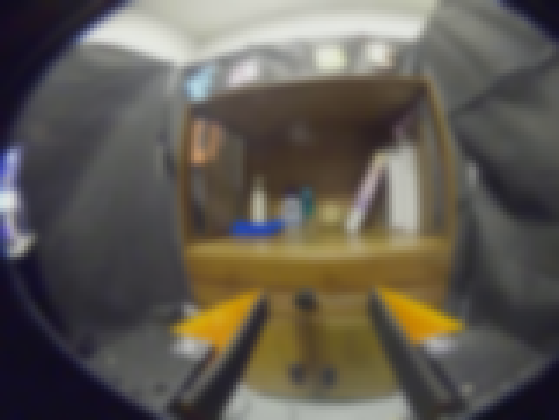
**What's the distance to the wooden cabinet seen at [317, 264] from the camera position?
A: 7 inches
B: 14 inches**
B

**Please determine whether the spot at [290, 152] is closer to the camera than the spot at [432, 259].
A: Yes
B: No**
B

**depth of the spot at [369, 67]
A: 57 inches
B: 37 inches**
B

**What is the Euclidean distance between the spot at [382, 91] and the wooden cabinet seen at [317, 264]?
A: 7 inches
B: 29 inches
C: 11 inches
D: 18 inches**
D

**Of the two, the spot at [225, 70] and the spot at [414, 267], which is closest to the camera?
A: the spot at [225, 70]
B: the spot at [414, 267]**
B

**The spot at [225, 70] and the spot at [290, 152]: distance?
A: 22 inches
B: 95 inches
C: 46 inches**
C

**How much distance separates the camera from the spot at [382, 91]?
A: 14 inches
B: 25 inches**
A

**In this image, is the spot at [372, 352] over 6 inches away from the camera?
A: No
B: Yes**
B

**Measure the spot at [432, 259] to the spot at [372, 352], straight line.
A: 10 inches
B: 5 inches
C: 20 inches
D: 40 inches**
A

